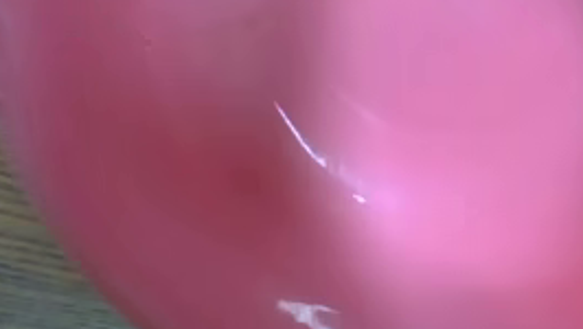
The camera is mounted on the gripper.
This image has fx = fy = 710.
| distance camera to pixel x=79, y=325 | 0.22 m. |
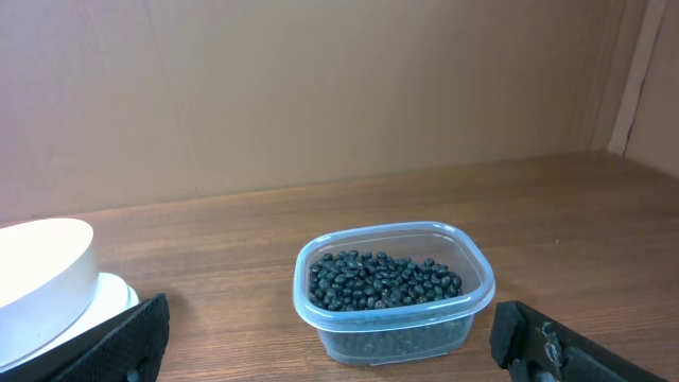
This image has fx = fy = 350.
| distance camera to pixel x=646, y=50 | 0.58 m. |
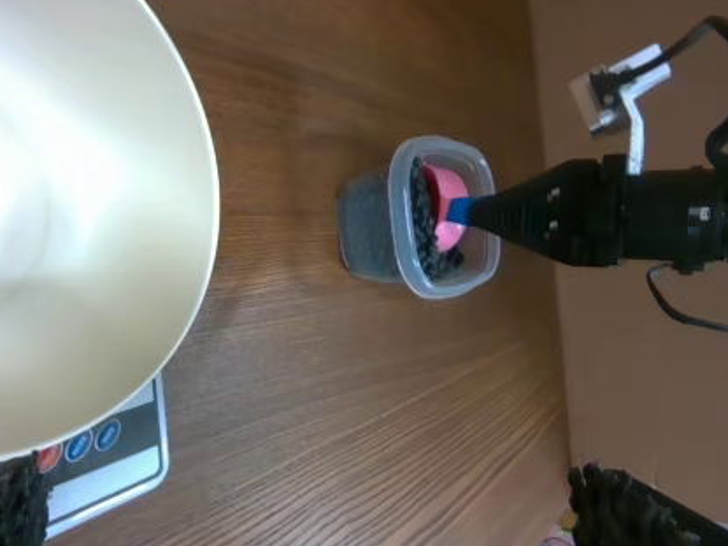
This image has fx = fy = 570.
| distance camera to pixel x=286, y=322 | 0.39 m. |
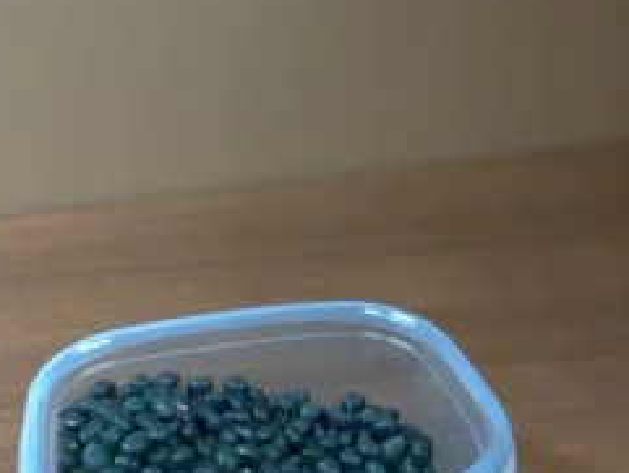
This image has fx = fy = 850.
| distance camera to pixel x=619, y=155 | 0.70 m. |
